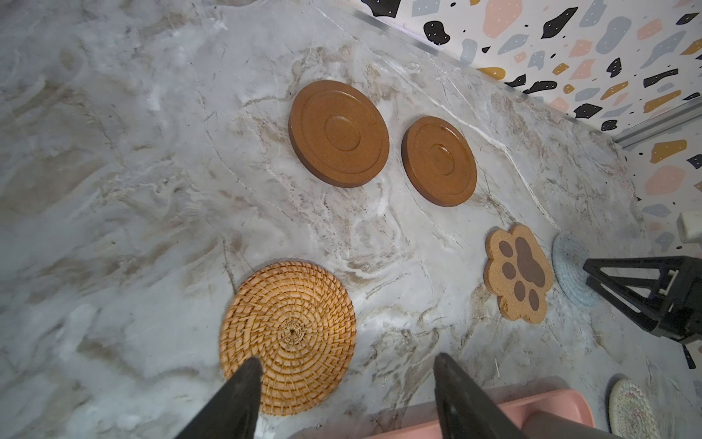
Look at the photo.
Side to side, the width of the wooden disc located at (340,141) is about 4 in.
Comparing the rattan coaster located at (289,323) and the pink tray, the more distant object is the pink tray.
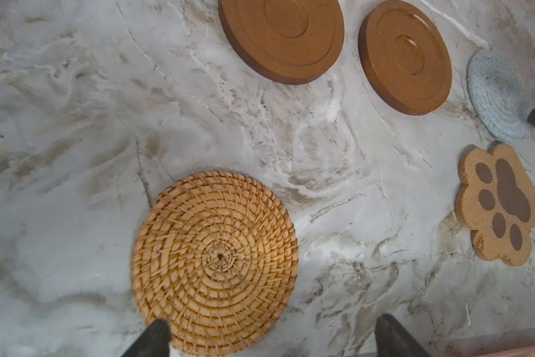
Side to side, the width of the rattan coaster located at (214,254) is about 4 in.
